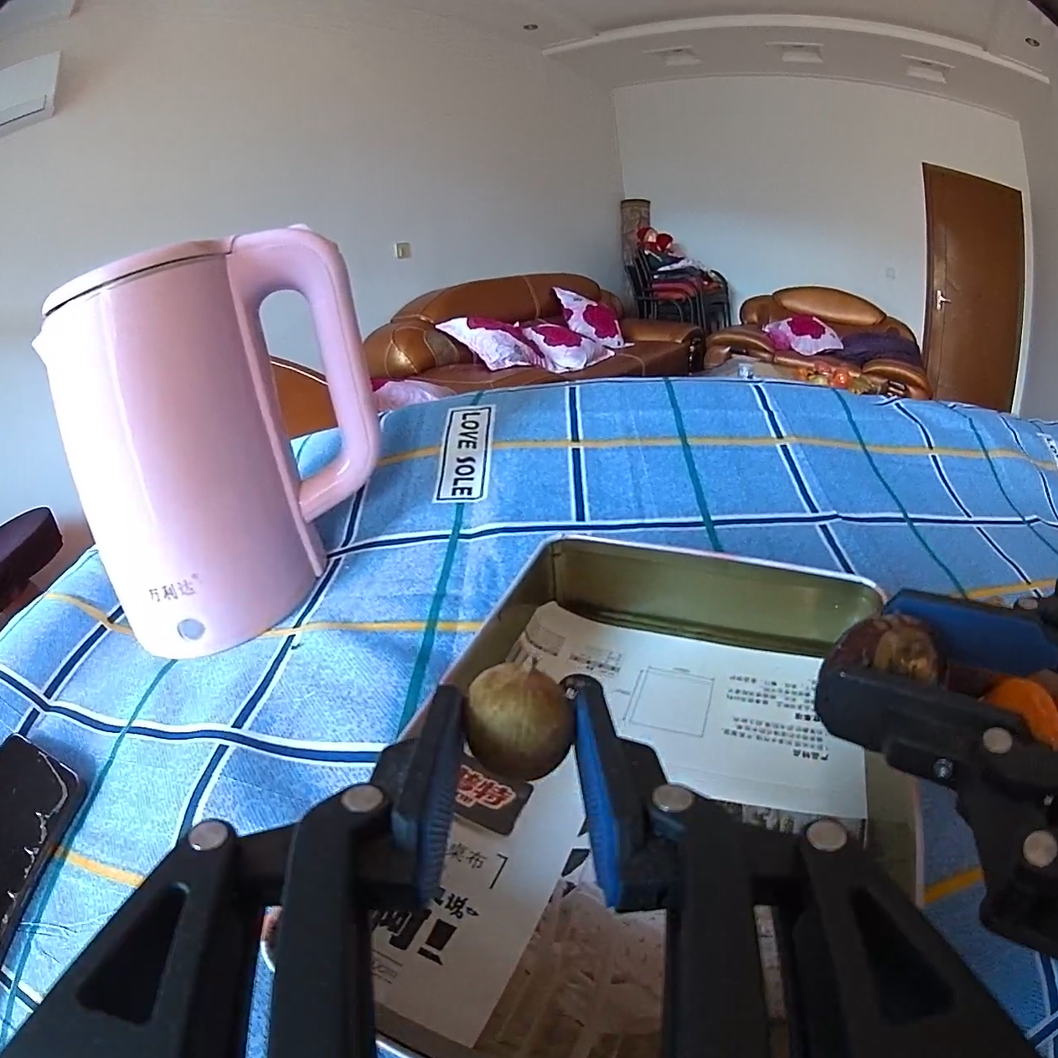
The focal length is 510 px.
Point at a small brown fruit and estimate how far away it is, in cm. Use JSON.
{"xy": [520, 719], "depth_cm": 10.7}
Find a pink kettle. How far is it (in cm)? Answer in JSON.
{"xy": [198, 508], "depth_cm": 22.1}
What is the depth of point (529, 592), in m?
0.21
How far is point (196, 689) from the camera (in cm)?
22.2
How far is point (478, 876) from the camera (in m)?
0.14
